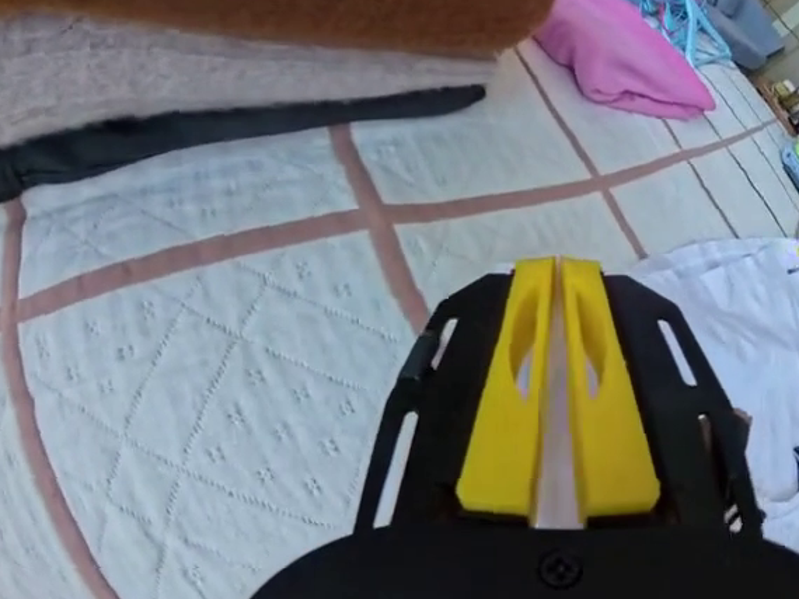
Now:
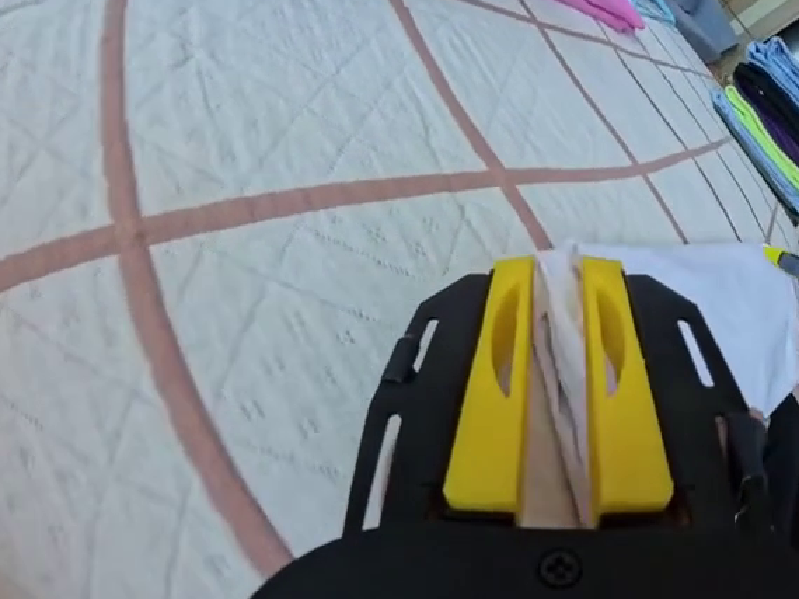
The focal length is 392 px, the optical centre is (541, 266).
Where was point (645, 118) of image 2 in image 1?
[731, 276]
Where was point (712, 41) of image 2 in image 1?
[757, 46]
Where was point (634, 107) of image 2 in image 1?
[719, 265]
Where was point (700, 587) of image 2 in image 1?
on the gripper
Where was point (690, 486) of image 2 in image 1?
on the gripper
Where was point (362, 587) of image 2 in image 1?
on the gripper
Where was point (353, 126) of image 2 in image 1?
hidden
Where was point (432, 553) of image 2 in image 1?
on the gripper
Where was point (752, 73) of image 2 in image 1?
out of view
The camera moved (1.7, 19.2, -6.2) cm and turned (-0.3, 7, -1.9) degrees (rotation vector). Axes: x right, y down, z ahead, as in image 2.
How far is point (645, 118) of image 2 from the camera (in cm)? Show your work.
In image 1: (731, 276)
Lens distortion: too large to triangulate
Depth ≈ 44.5 cm
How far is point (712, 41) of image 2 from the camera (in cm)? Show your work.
In image 1: (757, 46)
Lens distortion: too large to triangulate
Depth ≈ 295.1 cm
